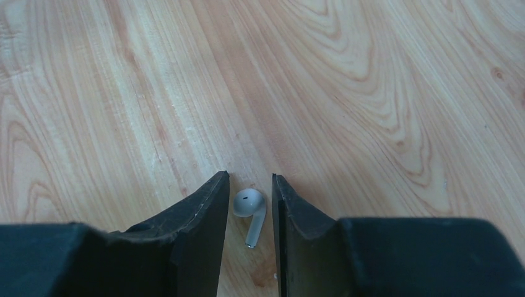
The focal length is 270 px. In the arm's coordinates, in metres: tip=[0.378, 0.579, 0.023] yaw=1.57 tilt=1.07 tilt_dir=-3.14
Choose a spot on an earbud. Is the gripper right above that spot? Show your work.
Earbud: pixel (249, 207)
Spot straight below the gripper: (249, 179)
Error right in the image ≈ 0.000 m
Error up in the image ≈ -0.016 m
Image right, in the arm's axes = (cos(yaw), sin(yaw)) = (cos(1.57), sin(1.57)) = (0.001, 1.000)
Image up, in the arm's axes = (-sin(yaw), cos(yaw)) = (-1.000, 0.001)
Move = error right * image right + error up * image up = 0.000 * (0.001, 1.000) + (-0.016) * (-1.000, 0.001) = (0.016, 0.000) m
Goal = tip + move = (0.378, 0.579) + (0.016, 0.000) = (0.394, 0.579) m
Distance to move = sqrt(0.016^2 + 0.000^2) = 0.016 m
Lined up (within 0.02 m)? 0.016 < 0.02, so yes
